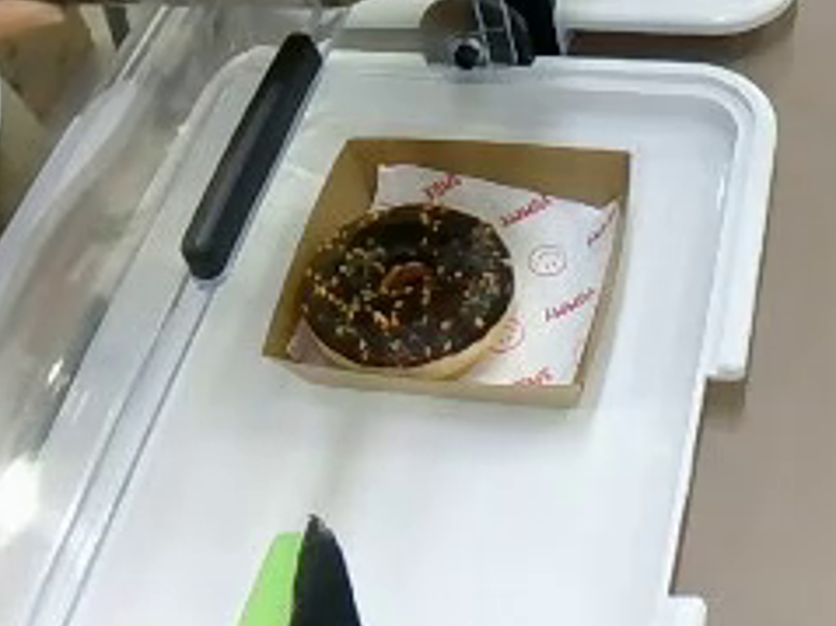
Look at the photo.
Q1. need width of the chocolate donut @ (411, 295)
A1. 92 millimetres

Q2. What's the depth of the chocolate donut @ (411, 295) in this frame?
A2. 545 millimetres

